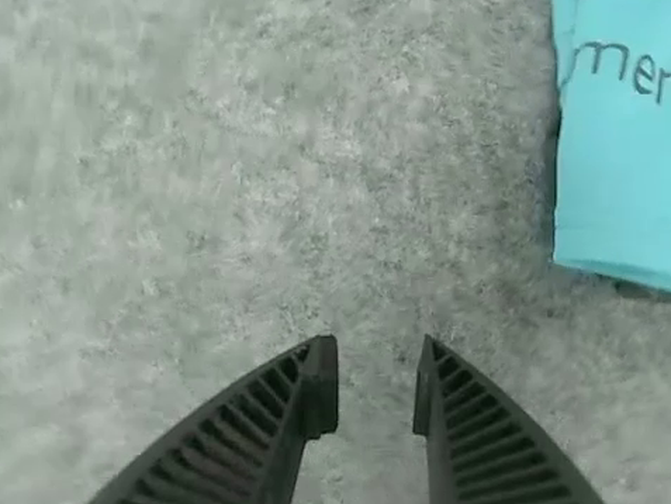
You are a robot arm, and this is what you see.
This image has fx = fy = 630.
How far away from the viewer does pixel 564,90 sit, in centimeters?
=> 21 centimeters.
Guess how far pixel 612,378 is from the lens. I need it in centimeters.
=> 22 centimeters.
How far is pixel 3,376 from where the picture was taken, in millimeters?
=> 195 millimeters.
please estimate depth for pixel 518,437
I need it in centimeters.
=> 10 centimeters.
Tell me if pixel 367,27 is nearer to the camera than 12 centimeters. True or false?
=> False.
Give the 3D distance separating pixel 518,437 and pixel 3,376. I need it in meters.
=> 0.16 meters.
